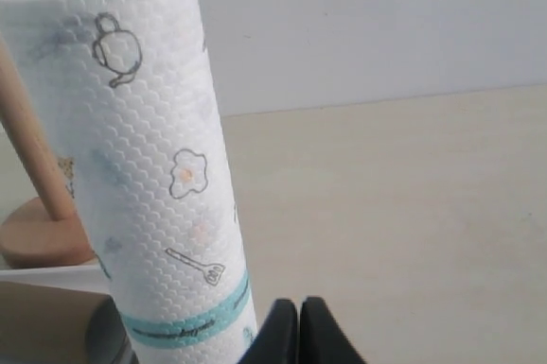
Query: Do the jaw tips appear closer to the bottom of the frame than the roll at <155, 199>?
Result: Yes.
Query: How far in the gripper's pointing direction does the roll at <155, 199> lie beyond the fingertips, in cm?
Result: I'd say 10.4 centimetres.
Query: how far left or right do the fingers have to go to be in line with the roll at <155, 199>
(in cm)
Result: Approximately 6.6 centimetres to the left.
